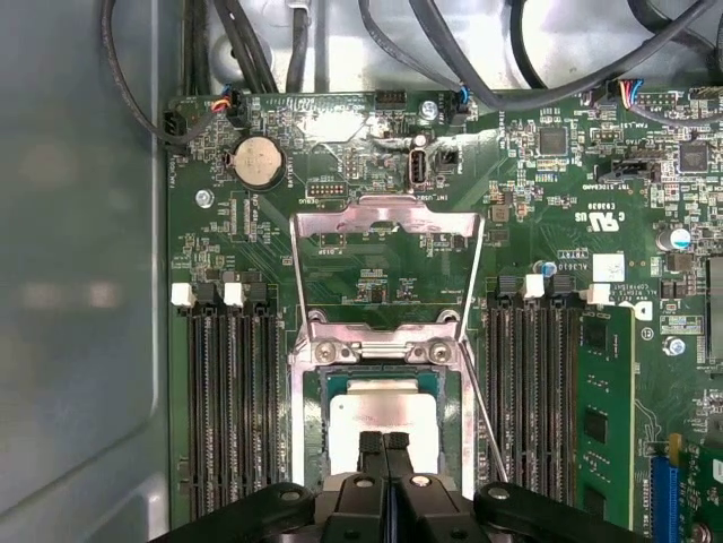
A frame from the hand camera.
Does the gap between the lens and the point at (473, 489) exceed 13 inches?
No.
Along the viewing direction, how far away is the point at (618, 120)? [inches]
Around 7.3 inches.
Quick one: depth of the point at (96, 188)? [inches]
Around 5.7 inches.
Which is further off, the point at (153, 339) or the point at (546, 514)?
The point at (153, 339).
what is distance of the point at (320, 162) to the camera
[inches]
Around 7.4 inches.
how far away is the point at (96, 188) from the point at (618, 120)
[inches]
Around 7.9 inches.
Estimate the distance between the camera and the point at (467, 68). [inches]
Around 6.0 inches.
